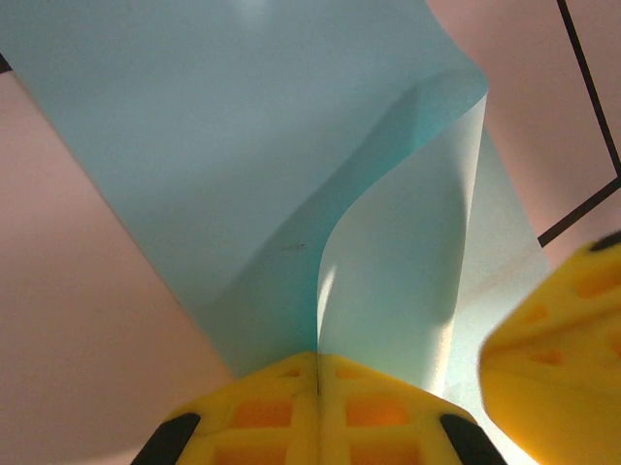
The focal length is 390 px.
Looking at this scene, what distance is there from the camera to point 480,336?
11.5cm

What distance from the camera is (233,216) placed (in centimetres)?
8.9

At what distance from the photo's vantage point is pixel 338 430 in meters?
0.06

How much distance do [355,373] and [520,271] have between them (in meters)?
0.07

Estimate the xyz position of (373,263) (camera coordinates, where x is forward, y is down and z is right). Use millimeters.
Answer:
(101, 8, 17)

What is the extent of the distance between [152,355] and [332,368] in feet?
0.13

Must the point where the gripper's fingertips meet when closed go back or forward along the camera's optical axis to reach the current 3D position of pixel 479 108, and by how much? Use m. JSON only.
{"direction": "forward", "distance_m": 0.021}

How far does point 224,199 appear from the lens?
89mm

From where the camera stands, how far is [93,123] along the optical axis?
7.9 cm

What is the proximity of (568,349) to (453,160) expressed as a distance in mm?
61

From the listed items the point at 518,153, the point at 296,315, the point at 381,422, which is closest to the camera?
the point at 381,422

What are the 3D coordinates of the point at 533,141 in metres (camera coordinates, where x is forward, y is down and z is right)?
(0.122, -0.030, 0.072)

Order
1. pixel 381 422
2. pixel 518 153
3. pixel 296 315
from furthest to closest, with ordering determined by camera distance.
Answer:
pixel 518 153 → pixel 296 315 → pixel 381 422

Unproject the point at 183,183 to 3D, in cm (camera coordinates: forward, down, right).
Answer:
(8.5, -1.1, -2.8)

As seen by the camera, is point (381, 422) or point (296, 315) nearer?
point (381, 422)

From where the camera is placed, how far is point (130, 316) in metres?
0.08

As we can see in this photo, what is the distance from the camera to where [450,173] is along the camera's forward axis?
110mm

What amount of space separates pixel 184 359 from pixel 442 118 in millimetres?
94

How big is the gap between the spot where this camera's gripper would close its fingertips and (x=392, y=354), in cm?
2.3

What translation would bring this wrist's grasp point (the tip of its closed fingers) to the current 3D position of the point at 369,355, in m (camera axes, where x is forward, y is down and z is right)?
(0.006, -0.003, 0.014)

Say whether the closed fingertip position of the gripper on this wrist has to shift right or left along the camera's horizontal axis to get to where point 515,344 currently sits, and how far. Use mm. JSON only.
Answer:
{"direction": "right", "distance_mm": 39}

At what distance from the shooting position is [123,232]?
0.267 feet

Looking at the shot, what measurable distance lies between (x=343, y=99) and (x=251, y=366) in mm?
71

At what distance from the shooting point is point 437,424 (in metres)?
0.06

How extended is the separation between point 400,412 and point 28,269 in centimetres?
7.7

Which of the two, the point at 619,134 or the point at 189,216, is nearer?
the point at 189,216

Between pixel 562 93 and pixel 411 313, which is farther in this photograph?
pixel 562 93
